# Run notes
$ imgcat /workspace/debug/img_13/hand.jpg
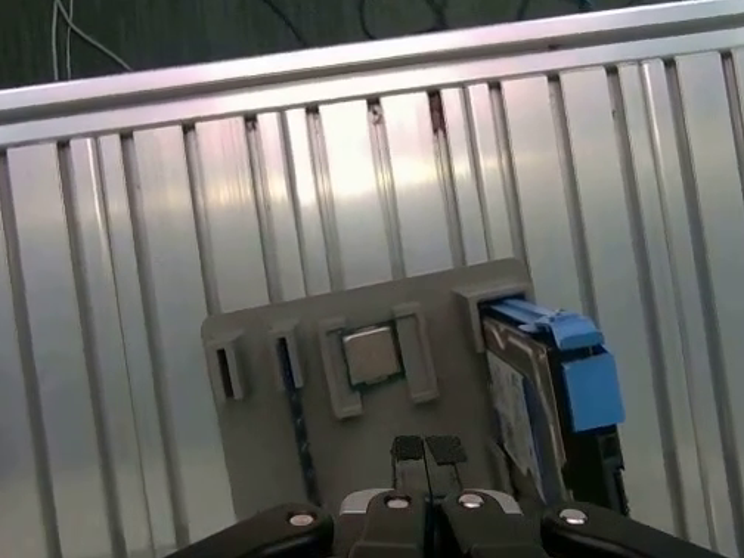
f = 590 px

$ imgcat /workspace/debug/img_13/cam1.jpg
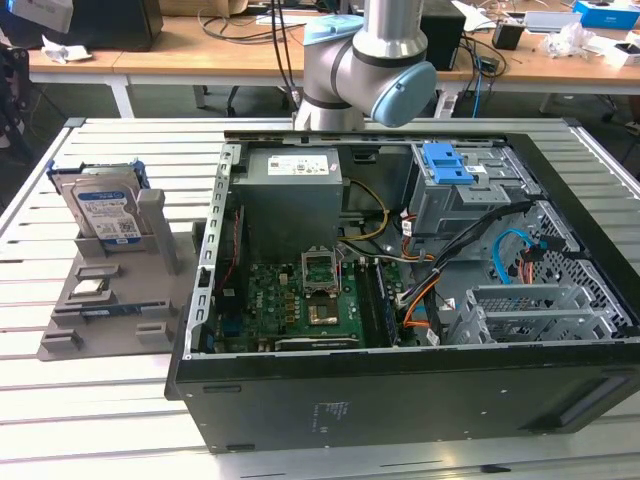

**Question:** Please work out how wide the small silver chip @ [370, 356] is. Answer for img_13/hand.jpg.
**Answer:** About 3.2 centimeters, judging by the image.

